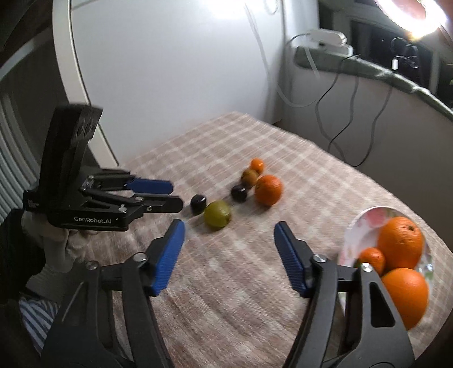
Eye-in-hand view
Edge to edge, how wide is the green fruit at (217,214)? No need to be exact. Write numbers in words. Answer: Four centimetres
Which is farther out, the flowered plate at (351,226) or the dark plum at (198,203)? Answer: The dark plum
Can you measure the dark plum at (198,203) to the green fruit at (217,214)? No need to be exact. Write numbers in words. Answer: Three centimetres
